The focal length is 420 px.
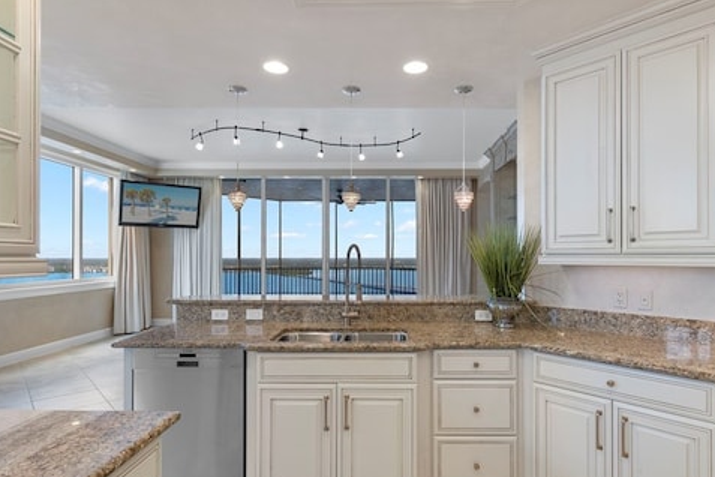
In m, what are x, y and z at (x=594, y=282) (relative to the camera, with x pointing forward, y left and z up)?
(2.52, -1.46, -0.28)

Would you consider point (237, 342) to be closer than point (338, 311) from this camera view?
Yes

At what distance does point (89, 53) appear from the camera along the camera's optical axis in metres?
2.86

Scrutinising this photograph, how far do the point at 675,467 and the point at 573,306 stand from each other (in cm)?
108

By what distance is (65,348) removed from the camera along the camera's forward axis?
588 cm

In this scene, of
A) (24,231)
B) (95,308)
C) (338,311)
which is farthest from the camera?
(95,308)

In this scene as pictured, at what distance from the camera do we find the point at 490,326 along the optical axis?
2.76 m

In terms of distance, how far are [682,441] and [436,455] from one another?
1.14m

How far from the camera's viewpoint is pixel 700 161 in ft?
6.34

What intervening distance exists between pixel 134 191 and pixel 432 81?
5161 mm

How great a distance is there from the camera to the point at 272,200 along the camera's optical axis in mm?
7716

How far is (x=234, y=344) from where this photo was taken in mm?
2333

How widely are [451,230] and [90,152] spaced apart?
5.50 m

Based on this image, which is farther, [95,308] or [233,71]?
[95,308]

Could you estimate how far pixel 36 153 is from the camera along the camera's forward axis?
1.26m

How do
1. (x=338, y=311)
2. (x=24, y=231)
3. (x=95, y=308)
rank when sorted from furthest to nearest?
1. (x=95, y=308)
2. (x=338, y=311)
3. (x=24, y=231)

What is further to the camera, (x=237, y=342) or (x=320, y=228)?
(x=320, y=228)

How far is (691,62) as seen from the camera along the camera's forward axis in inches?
78.0

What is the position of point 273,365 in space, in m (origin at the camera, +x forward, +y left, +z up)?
(2.25, 0.44, -0.68)

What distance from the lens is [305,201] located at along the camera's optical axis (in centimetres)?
768

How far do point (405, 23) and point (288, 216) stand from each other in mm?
5612

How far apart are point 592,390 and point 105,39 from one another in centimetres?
330

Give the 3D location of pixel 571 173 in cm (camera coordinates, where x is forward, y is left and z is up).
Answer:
(236, -121, 36)
